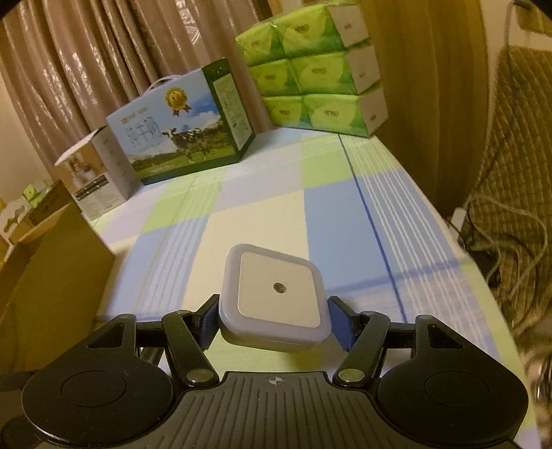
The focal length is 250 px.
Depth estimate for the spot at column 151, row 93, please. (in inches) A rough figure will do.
16 inches
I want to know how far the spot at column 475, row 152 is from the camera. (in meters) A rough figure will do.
0.60 meters
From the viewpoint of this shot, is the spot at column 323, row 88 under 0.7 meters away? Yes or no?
yes
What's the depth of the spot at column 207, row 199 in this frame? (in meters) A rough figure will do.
0.42 meters
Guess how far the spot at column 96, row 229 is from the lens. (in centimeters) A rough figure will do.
51 centimeters
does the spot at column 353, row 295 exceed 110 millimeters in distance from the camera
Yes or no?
yes
